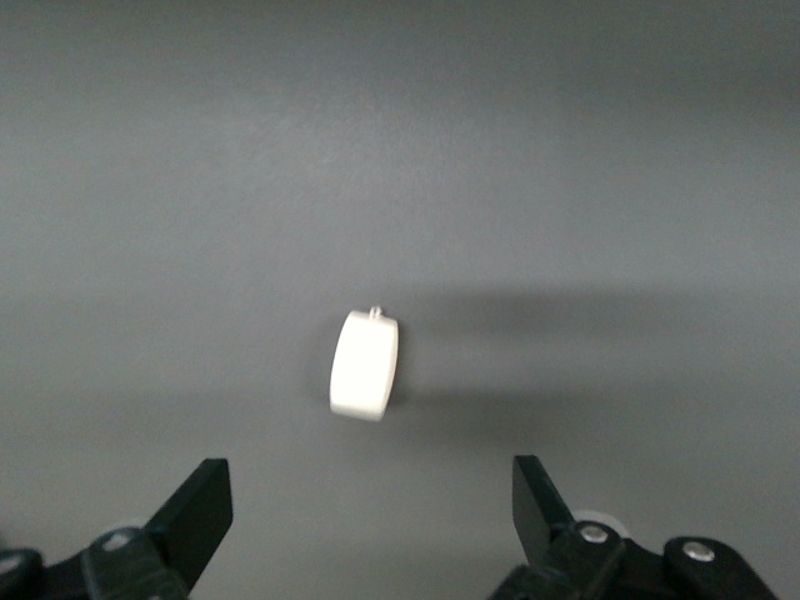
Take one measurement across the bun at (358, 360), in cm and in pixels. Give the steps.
Real size ≈ 4.0 cm
Endpoints: (332, 355), (396, 368)
Apparent size = √((396 - 332)² + (368 - 355)²) = 65 px
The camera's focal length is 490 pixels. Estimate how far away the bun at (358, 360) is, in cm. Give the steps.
Depth = focal length · real size / apparent size = 490 · 4.0 / 65 = 30.2 cm
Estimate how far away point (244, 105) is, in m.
0.304
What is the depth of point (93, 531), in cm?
35.9
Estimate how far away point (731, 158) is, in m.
0.295
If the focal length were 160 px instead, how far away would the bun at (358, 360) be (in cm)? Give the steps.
Depth = focal length · real size / apparent size = 160 · 4.0 / 65 = 9.8 cm
